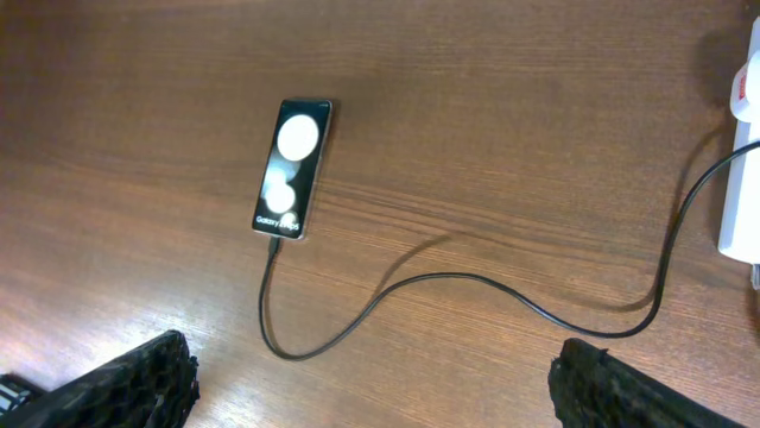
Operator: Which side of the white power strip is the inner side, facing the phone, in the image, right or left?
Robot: left
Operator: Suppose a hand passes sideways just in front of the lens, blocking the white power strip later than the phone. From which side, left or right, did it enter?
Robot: left
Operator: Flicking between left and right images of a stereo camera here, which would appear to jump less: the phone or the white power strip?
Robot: the phone
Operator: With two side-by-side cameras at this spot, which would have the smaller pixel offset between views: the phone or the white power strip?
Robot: the phone
